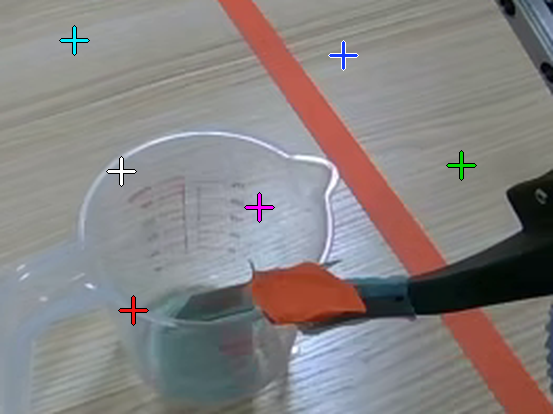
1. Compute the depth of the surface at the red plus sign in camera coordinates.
roughly 0.291 metres
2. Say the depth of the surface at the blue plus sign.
roughly 0.504 metres
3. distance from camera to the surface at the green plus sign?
roughly 0.452 metres
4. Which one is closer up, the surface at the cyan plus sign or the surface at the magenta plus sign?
the surface at the magenta plus sign
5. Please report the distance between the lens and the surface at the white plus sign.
roughly 0.322 metres
